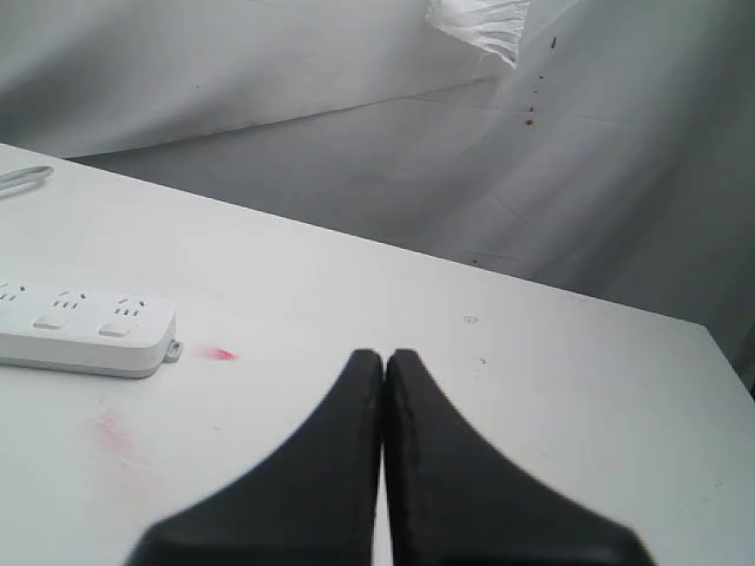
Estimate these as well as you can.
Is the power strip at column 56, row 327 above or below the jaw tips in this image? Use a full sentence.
In the image, the power strip at column 56, row 327 is above the jaw tips.
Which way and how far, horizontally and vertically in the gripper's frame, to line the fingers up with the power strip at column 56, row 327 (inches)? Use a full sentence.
The alignment correction needed for the power strip at column 56, row 327 in the tool frame is 8.5 inches to the left and 4.3 inches down.
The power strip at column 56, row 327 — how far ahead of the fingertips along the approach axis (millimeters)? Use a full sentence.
Only counting the approach direction, the power strip at column 56, row 327 is forward of the fingertip plane by 261 millimeters.
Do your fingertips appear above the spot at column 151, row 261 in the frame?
No.
